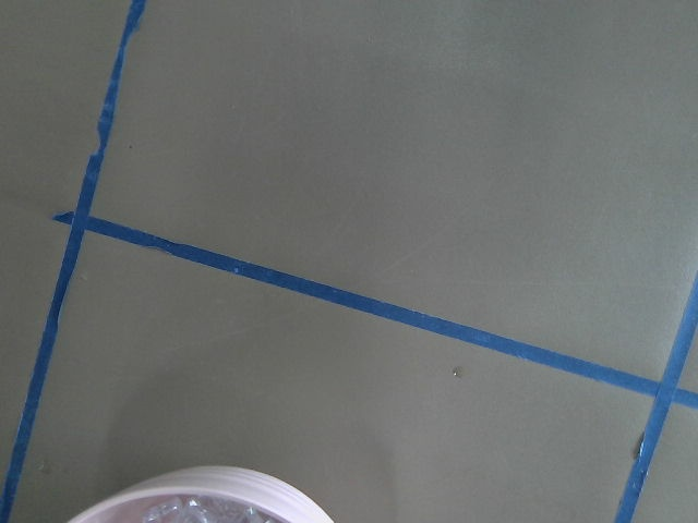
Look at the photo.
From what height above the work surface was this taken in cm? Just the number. 32.9
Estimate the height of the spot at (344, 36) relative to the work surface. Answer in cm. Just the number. 0.0
